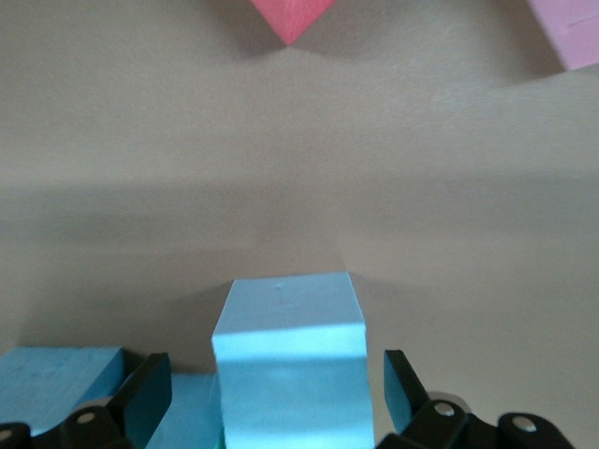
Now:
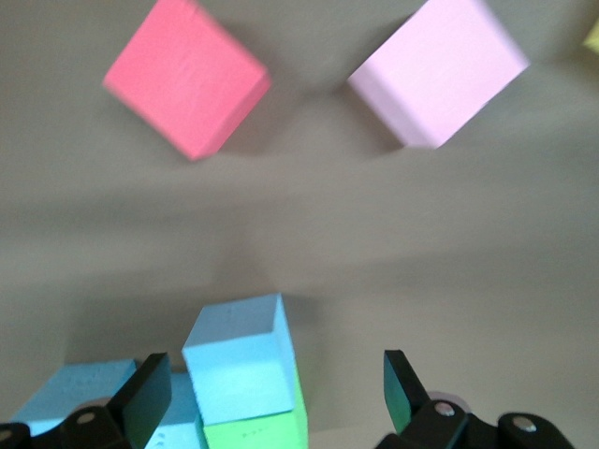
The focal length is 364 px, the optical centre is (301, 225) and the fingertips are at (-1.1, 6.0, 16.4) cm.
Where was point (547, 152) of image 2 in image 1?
out of view
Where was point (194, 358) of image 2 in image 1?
[226, 349]
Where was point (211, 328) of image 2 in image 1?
[252, 311]
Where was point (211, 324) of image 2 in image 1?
[251, 305]
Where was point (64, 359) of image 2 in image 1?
[17, 341]
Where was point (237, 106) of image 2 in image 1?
out of view
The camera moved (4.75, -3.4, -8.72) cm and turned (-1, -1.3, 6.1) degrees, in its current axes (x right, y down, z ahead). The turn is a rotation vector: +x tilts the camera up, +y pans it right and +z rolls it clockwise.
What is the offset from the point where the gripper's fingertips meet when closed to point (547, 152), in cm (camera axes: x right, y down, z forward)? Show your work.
Same point in image 1: out of view, so can't triangulate
Estimated depth: about 25.6 cm
Right of the camera: about 17.6 cm
Down from the camera: about -5.3 cm
From the fingertips = (right, down, depth) - fingertips = (17.6, -5.3, 25.6) - (-1.1, 6.0, 16.4) = (18.7, -11.3, 9.2) cm
Between the fingers? no
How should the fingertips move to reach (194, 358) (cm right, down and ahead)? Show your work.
Same point in image 1: (226, 349)
Lens distortion: small
Without the rotation = (226, 349) rotated by (1, 1.3, -6.1) degrees = (248, 348)
Parallax in x = 248 - 194 = 54 px
Pixels from centre = 248 - 301 = -53 px
Depth = (focal length * move right - pixels from centre * move ahead) / parallax = (364 * 4.75 - (-53) * (-8.72)) / 54 = (1729 - 462.16) / 54 = 1266.84 / 54 = 23.5 cm
Right of the camera = (x - centre x) * depth / focal length = (194 - 301) * 23.5 / 364 = -6.9 cm
Down from the camera = (y - centre y) * depth / focal length = (358 - 225) * 23.5 / 364 = 8.6 cm
From the fingertips = (right, down, depth) - fingertips = (-6.9, 8.6, 23.5) - (-1.1, 6.0, 16.4) = (-5.8, 2.6, 7.1) cm
Between the fingers? no
